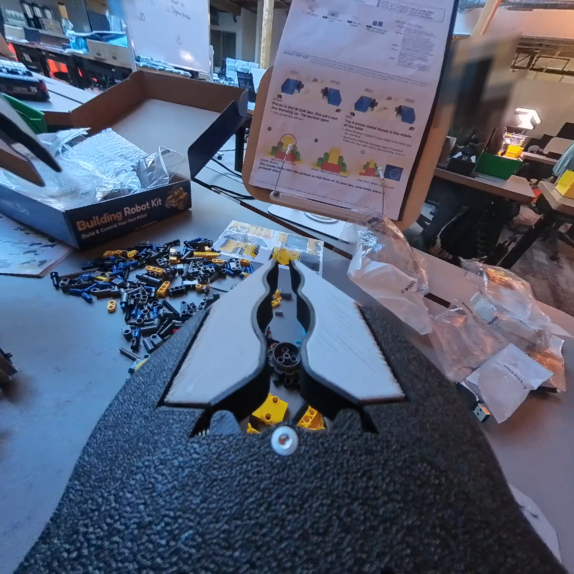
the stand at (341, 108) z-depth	424 mm.
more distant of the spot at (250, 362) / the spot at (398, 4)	The spot at (398, 4).
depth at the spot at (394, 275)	303 mm.
